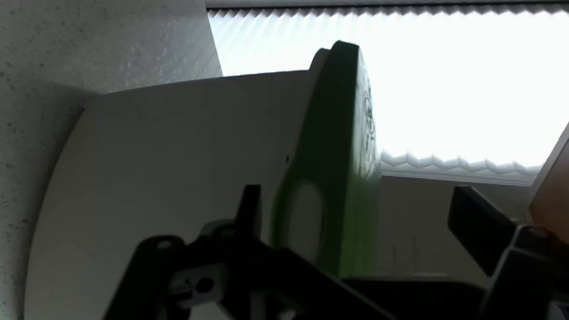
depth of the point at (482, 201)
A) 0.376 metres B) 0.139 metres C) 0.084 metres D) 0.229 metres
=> B
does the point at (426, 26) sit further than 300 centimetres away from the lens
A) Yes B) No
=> B
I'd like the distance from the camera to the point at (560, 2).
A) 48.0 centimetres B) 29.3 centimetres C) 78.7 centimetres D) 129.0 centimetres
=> D
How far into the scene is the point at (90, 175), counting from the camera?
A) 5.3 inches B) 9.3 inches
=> B
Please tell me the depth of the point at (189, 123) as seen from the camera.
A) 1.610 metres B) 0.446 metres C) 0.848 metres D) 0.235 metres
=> D
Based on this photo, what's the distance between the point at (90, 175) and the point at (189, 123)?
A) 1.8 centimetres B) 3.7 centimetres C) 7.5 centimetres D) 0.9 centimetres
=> C
